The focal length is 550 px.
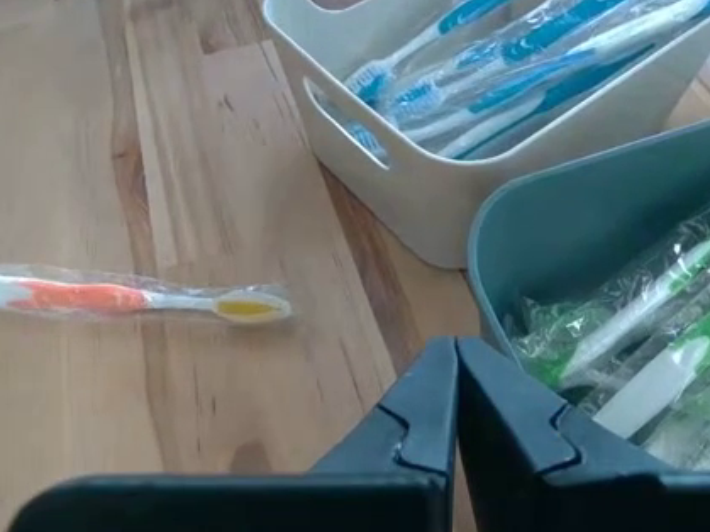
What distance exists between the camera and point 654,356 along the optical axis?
0.176m

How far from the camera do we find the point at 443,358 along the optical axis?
0.090m

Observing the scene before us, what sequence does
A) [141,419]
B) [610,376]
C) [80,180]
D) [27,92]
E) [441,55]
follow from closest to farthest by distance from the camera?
[610,376] < [141,419] < [441,55] < [80,180] < [27,92]

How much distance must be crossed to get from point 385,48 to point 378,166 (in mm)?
93

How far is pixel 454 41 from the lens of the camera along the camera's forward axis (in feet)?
0.895

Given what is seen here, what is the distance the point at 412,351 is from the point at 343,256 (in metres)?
0.058

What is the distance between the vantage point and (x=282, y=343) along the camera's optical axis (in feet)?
0.783

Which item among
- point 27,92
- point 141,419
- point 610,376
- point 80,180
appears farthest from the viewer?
point 27,92

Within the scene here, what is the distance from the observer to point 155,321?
0.822 feet

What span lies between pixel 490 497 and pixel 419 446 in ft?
0.071

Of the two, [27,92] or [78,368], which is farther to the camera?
[27,92]

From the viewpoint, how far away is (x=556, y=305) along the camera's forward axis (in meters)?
0.205

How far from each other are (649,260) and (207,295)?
0.609 ft

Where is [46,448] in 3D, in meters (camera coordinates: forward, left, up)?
(0.224, 0.119, -0.071)

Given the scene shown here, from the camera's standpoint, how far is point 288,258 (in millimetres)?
262

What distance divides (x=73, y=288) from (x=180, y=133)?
4.06 inches

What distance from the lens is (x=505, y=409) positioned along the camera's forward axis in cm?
7.1

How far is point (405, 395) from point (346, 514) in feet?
0.141

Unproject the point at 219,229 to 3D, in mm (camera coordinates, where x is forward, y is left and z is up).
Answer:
(274, 65, 18)

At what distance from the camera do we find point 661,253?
0.195 meters

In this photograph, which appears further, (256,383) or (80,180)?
(80,180)

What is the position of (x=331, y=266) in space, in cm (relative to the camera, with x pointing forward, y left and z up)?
(25.7, 1.0, 0.0)

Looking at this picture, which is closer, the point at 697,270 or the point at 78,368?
the point at 697,270
